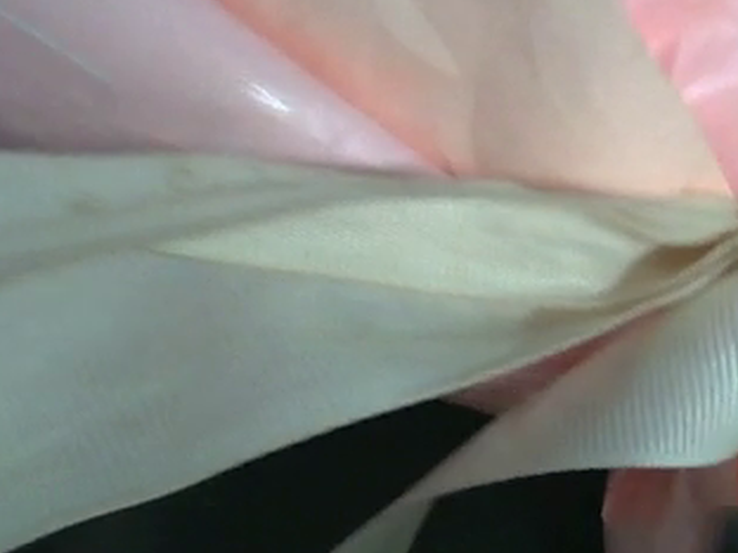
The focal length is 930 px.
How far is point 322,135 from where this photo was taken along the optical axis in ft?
0.31

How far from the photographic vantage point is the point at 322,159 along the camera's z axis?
0.315 feet

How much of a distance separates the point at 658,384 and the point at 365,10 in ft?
0.17

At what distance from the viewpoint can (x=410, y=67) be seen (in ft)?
0.32

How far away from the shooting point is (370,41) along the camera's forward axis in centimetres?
9.6

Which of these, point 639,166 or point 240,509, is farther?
point 240,509

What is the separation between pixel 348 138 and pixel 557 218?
0.02 metres

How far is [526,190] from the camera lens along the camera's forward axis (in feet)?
0.33

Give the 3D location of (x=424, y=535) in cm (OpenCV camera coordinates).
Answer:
(0.9, 4.1, 14.7)

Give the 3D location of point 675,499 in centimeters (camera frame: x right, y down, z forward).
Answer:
(4.0, 2.9, 11.8)

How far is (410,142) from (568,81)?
0.059 ft

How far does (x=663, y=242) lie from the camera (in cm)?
10.4

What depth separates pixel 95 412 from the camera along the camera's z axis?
0.08 meters

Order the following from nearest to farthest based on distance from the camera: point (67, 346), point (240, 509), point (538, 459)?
point (67, 346) < point (538, 459) < point (240, 509)

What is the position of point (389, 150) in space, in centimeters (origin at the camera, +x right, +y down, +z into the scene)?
(0.2, -1.3, 9.8)

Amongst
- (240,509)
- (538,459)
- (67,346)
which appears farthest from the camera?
(240,509)

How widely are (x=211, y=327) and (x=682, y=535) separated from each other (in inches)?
2.70

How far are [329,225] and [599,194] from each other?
1.30 inches

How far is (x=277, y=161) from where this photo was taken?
9.4cm

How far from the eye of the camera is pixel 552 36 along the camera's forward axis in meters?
0.09

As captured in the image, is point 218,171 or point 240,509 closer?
point 218,171

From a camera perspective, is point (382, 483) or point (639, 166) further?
point (382, 483)
